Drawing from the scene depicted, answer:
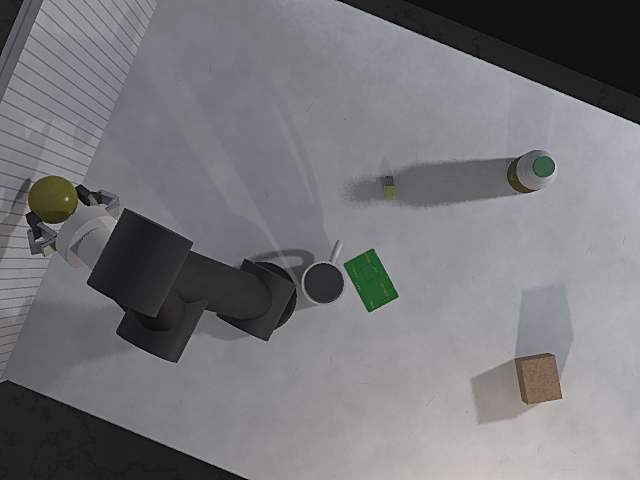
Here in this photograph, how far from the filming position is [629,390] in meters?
2.00

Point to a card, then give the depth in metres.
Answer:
(371, 280), 1.999 metres

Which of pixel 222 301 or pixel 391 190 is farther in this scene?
pixel 391 190

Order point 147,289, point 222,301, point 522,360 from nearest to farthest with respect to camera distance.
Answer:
point 147,289 < point 222,301 < point 522,360

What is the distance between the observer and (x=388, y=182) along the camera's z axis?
199.1 centimetres

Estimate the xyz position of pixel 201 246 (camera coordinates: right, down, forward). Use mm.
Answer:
(-184, 10, 2001)

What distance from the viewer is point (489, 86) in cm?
200.6

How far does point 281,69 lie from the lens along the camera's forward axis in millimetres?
2006

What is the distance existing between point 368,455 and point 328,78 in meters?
0.59

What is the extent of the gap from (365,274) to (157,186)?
0.35 meters

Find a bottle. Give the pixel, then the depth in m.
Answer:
[531, 172], 1.846 m

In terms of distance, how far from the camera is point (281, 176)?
2.00 meters

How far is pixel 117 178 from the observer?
6.571ft

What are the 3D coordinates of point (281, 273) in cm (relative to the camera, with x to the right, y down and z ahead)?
(-5.9, 5.1, 196.5)

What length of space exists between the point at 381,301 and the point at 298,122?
1.007 feet

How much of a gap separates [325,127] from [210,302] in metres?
0.53

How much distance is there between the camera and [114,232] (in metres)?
1.35

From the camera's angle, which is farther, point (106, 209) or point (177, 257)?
point (106, 209)

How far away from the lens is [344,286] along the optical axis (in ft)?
6.20
